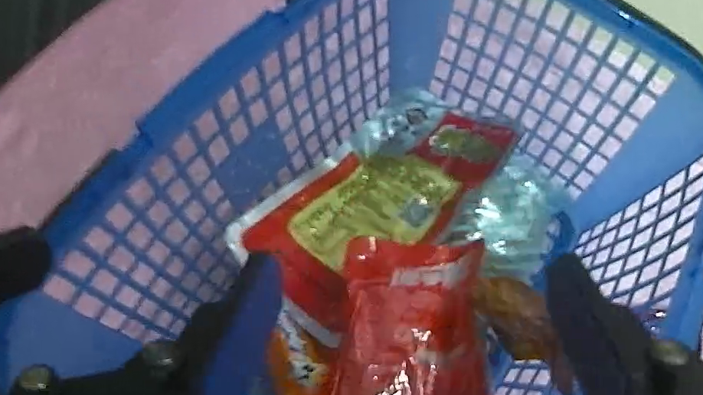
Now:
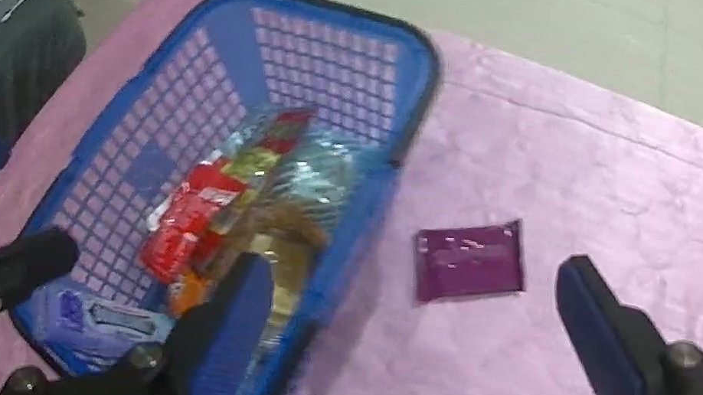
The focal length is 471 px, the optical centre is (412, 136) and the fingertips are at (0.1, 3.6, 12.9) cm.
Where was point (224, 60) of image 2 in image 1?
[392, 20]
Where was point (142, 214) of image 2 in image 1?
[225, 226]
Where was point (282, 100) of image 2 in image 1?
[447, 95]
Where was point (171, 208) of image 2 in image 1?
[265, 223]
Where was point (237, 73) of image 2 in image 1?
[399, 42]
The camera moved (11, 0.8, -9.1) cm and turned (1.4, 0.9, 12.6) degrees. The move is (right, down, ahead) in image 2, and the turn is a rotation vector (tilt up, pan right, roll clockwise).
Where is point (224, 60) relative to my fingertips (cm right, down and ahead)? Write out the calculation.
Same point in image 1: (392, 20)
Lens distortion: too large to triangulate
Depth ≈ 31.5 cm
Right of the camera ≈ -13.5 cm
Down from the camera ≈ -5.5 cm
From the fingertips = (right, down, depth) - fingertips = (-13.5, -5.5, 31.5) - (0.1, 3.6, 12.9) = (-13.6, -9.1, 18.6) cm
Between the fingers? no
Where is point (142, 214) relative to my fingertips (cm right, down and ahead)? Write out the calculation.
Same point in image 1: (225, 226)
Lens distortion: too large to triangulate
Depth ≈ 27.9 cm
Right of the camera ≈ -18.4 cm
Down from the camera ≈ 5.3 cm
From the fingertips = (right, down, depth) - fingertips = (-18.4, 5.3, 27.9) - (0.1, 3.6, 12.9) = (-18.5, 1.7, 15.0) cm
Between the fingers? no
